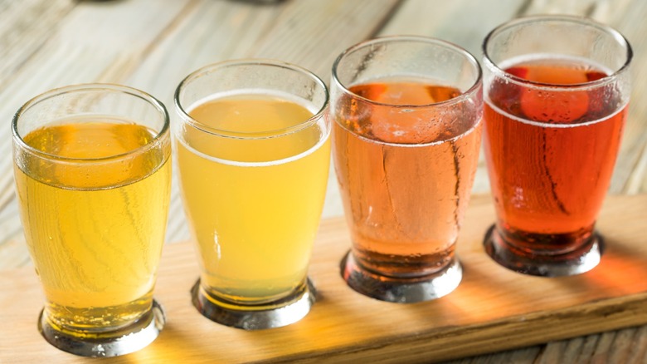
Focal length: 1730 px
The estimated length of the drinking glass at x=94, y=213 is 10 centimeters.
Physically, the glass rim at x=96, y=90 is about 6 centimeters in length.
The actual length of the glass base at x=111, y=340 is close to 4 centimeters.
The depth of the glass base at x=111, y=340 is 68 centimeters.
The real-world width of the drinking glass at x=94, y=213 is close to 5 centimeters.
